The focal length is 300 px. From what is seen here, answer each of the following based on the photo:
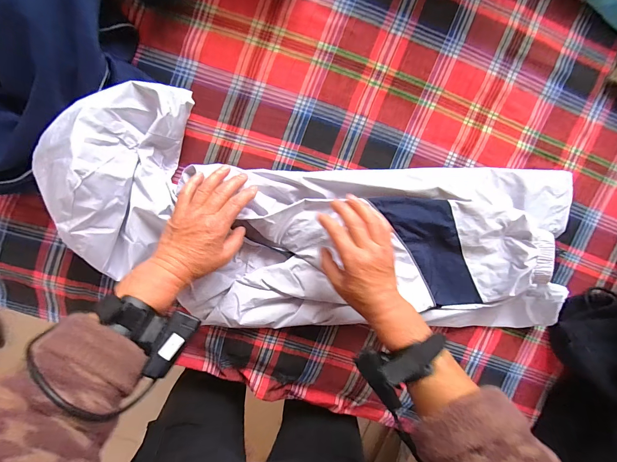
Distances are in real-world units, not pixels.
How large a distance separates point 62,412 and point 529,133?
64.6 cm

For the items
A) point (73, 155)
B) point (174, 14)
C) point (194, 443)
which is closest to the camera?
point (73, 155)

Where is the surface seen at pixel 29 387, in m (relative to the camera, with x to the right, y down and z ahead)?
(-0.221, 0.124, 0.237)

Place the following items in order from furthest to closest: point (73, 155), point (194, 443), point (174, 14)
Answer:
point (194, 443) → point (174, 14) → point (73, 155)

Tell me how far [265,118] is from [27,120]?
0.928ft

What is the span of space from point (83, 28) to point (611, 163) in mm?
758

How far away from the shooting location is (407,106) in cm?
43.9

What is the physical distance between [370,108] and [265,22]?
18.7 cm

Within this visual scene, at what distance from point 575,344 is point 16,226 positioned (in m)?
0.834

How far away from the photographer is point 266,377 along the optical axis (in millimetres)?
495

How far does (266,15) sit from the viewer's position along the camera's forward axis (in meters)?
0.411

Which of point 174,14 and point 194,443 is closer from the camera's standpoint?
point 174,14

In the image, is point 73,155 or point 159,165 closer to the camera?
point 73,155

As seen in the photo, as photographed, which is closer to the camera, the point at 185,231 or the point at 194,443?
the point at 185,231

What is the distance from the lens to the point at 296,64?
424 millimetres

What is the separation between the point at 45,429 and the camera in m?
0.227

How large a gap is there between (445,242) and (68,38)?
555 mm

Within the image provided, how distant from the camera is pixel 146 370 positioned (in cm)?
30.4

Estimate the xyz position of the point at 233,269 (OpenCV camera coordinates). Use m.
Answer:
(-0.112, 0.058, 0.446)

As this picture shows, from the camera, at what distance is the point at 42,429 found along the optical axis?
22.6cm

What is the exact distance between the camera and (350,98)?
43.4 centimetres

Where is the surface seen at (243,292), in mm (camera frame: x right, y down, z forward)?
(-94, 89, 433)

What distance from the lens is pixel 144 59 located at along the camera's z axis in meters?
0.412
